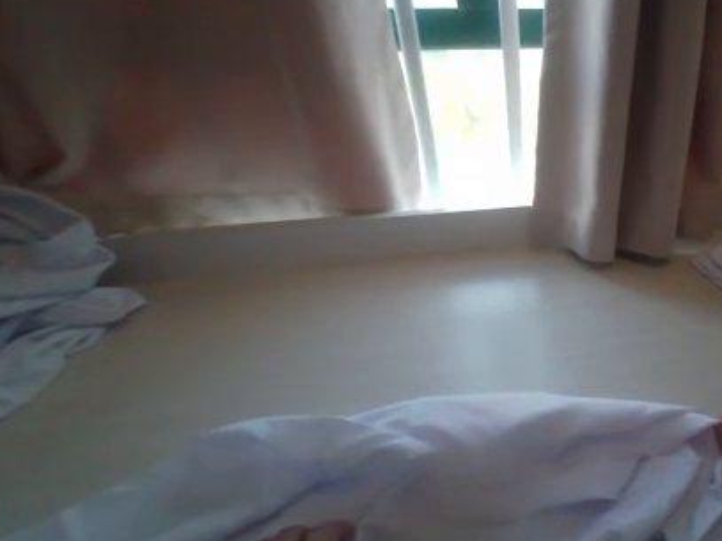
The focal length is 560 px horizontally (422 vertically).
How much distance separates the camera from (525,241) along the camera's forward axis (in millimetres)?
850

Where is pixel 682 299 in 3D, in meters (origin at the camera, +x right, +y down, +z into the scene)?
(0.421, 0.058, 0.683)

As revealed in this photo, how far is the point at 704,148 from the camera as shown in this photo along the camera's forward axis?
2.035 feet

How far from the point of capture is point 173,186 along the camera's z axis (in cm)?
89.6

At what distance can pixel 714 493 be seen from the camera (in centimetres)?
41.3

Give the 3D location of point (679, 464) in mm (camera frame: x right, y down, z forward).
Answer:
(263, 225, 442)

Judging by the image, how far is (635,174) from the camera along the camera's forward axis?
644 mm

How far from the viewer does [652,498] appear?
1.372 ft

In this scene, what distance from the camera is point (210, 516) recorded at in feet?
1.757

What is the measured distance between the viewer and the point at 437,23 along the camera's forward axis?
759 millimetres

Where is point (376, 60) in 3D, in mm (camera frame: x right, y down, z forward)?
(15, -348, 716)

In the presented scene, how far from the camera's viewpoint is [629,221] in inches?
27.21
